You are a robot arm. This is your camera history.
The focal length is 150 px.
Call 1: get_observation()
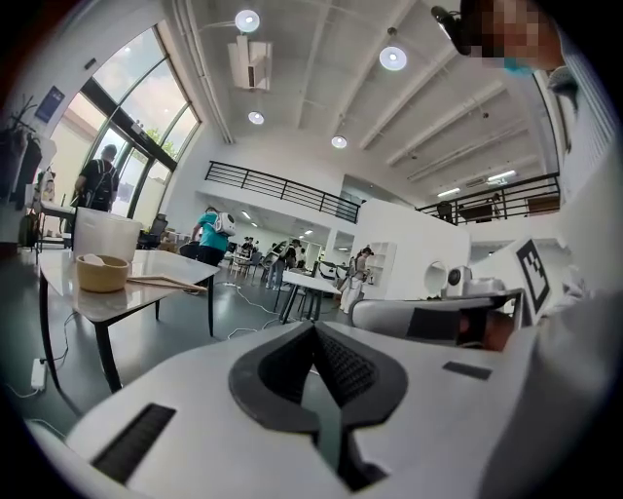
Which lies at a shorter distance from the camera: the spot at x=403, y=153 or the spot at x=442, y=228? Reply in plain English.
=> The spot at x=442, y=228 is closest.
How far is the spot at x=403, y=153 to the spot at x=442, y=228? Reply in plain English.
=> About 4.62 m, straight-line.
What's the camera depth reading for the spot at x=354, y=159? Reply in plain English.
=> Roughly 5.79 m from the viewpoint.
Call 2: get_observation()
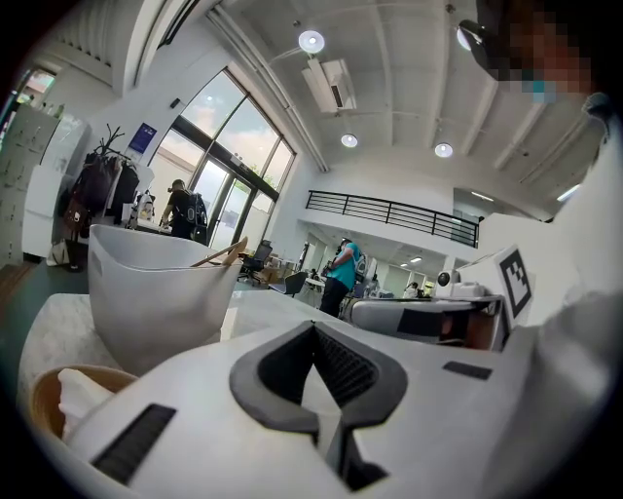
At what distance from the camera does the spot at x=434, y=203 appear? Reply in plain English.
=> Estimated at 3.94 m.
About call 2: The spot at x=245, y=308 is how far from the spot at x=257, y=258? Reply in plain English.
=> The distance is about 3.16 m.
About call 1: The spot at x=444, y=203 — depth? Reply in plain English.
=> 3.60 m, roughly.
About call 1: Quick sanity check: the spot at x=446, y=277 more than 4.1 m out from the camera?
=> No
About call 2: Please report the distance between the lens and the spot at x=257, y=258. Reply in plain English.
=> The spot at x=257, y=258 sits about 3.62 m away.
